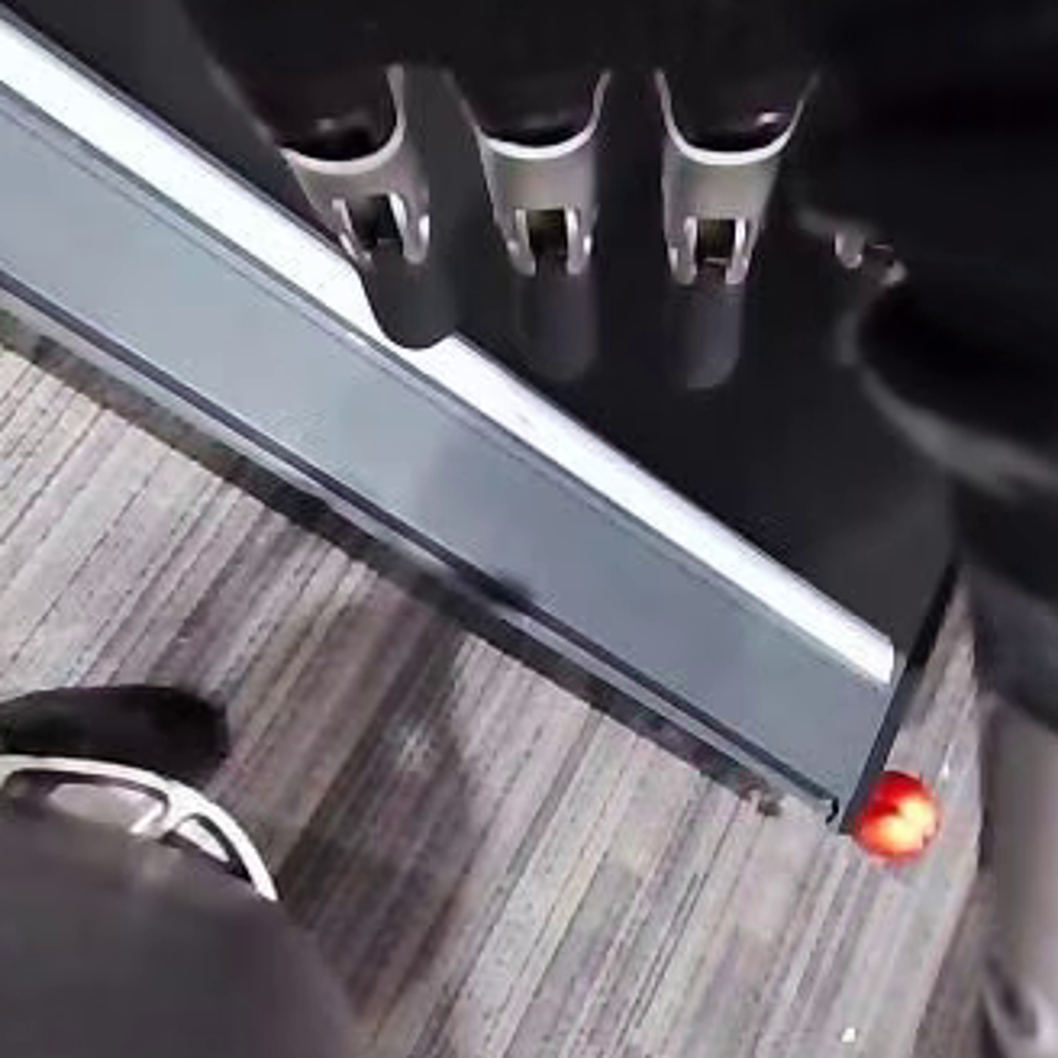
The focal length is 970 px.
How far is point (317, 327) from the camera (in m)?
0.437
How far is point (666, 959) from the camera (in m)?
0.599
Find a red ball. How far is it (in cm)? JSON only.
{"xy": [895, 817], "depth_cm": 60.0}
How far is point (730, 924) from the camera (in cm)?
61.6
